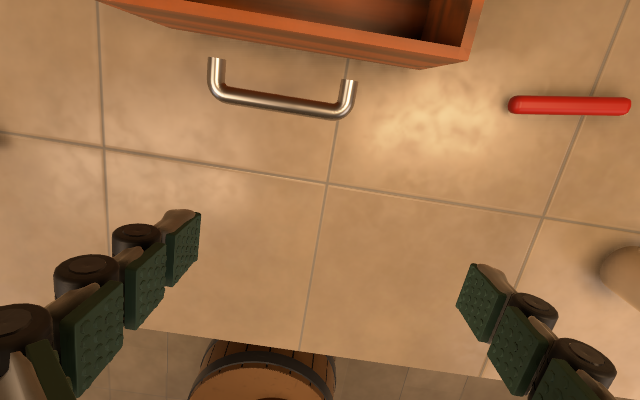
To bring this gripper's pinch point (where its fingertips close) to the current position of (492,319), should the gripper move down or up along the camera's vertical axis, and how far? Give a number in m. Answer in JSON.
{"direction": "down", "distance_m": 0.018}

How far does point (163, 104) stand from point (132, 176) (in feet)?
0.361

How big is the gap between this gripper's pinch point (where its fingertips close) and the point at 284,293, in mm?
388

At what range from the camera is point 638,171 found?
441 millimetres

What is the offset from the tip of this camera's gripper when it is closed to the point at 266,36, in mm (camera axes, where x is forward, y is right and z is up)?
(154, -53, 172)

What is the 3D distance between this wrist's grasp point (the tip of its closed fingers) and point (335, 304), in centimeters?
39.3

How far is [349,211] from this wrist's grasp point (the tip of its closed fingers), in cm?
32.3

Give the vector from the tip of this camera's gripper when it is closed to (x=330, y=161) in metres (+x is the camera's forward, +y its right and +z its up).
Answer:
(0.299, 0.008, 0.077)

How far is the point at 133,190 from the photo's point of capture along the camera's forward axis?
0.466m

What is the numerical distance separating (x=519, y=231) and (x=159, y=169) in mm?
502

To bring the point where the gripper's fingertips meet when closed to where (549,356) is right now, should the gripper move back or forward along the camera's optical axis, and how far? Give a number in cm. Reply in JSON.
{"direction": "back", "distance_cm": 4.6}

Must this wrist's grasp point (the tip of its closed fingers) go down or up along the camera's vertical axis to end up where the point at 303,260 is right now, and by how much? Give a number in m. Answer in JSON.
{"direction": "down", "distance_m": 0.062}

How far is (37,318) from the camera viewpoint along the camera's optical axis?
72 mm

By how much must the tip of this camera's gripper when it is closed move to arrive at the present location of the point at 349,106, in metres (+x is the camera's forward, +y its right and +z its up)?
(0.158, 0.021, 0.111)

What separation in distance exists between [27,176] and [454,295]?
62.9cm

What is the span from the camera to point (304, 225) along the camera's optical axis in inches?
18.76

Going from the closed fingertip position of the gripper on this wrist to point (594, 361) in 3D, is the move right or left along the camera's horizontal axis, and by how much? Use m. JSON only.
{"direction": "right", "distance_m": 0.070}

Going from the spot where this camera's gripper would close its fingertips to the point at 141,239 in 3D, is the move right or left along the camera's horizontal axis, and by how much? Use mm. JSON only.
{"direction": "left", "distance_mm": 64}

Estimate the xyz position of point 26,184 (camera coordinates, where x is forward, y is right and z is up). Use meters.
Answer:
(0.467, -0.406, 0.021)

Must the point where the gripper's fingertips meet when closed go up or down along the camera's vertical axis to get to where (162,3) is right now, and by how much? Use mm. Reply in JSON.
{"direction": "up", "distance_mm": 166}
